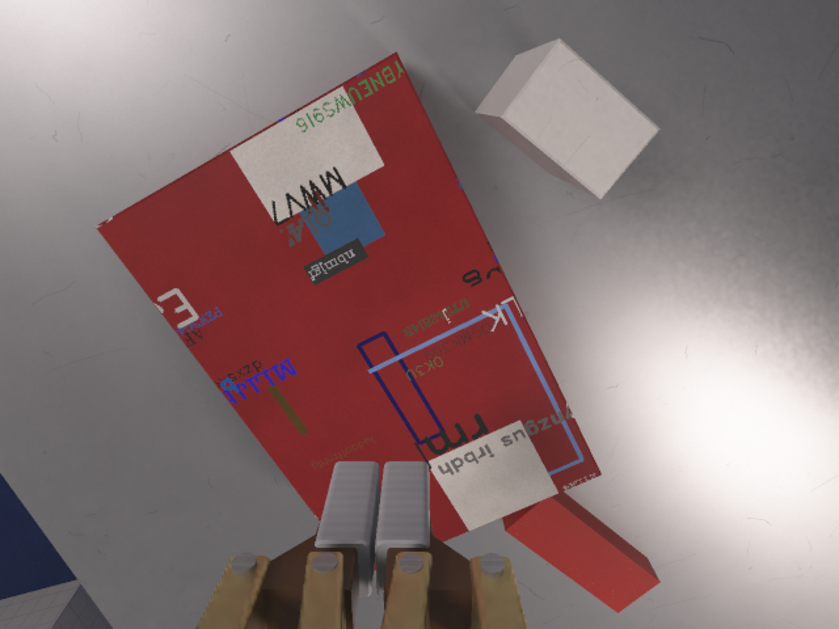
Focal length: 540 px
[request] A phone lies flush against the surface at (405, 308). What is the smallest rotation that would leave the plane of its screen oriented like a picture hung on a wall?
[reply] 90°.
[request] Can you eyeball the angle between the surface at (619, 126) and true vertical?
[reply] 90°.
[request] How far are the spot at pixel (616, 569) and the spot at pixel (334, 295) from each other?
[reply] 208 millimeters.
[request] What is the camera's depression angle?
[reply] 68°.
